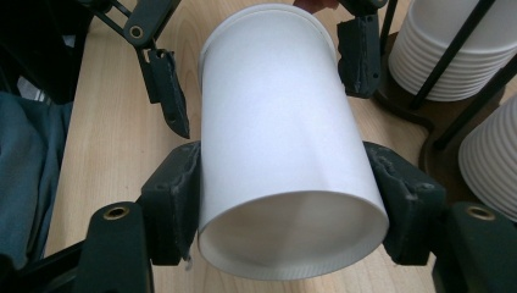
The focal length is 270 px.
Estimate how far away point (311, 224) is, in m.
0.076
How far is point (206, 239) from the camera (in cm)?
7.6
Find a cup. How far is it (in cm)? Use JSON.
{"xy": [281, 151], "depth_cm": 6.9}
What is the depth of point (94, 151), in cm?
24.0
